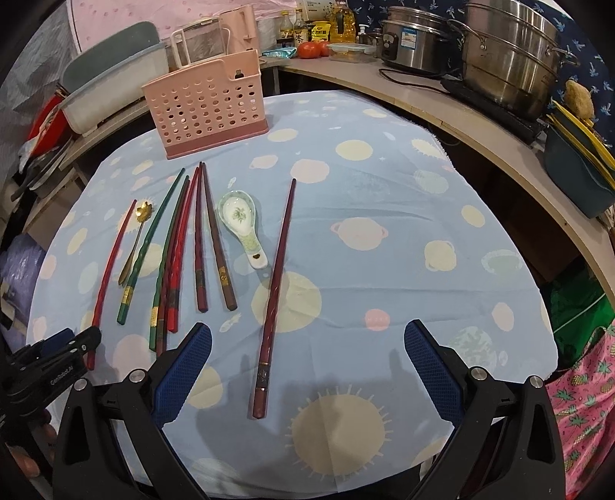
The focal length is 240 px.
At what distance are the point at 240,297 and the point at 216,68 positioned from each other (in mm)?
314

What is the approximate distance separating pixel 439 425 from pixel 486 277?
0.472 feet

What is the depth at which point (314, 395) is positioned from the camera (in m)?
0.14

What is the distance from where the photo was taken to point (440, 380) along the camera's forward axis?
71 mm

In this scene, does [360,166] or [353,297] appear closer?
[353,297]

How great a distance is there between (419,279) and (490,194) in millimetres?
424

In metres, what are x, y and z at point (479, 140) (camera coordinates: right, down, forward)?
(0.291, -0.203, 0.294)

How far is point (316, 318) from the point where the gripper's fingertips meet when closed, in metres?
0.05

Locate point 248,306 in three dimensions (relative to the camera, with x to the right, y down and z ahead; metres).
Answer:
(-0.048, 0.038, 0.181)

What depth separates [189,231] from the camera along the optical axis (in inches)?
9.15

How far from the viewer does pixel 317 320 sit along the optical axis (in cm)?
17.3

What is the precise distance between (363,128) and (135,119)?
654mm

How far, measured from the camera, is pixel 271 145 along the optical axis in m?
0.32

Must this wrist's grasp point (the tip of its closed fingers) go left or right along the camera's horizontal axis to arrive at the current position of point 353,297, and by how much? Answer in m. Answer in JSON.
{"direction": "right", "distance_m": 0.033}

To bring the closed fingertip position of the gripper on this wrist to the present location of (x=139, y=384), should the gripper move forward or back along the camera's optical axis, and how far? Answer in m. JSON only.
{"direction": "back", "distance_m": 0.072}

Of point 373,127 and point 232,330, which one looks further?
point 373,127

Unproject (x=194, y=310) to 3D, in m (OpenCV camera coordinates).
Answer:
(-0.096, 0.043, 0.181)

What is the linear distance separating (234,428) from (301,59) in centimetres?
104.2

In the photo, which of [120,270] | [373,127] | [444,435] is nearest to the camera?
[444,435]

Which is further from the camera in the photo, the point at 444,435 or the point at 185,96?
the point at 185,96

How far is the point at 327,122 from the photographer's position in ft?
1.19

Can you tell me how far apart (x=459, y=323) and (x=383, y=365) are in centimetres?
7.6

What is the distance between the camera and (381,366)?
0.15 m

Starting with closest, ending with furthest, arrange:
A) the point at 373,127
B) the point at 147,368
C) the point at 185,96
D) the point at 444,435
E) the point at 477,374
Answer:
1. the point at 477,374
2. the point at 444,435
3. the point at 147,368
4. the point at 185,96
5. the point at 373,127

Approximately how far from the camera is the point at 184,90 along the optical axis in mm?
250

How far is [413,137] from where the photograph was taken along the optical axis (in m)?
0.34

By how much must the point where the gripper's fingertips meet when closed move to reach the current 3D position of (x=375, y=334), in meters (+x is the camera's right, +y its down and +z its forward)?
(0.047, 0.019, 0.036)
